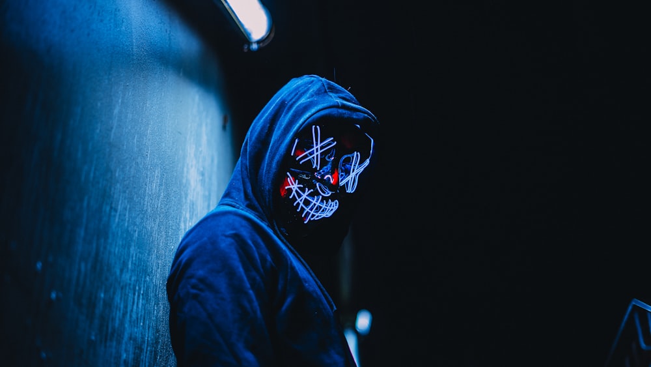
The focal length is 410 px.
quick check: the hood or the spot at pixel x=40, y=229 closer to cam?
The spot at pixel x=40, y=229
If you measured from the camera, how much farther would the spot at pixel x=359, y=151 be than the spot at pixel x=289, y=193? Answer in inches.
4.2 in
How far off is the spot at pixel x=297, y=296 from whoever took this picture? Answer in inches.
20.3 in
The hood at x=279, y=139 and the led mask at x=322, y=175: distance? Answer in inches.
3.9 in
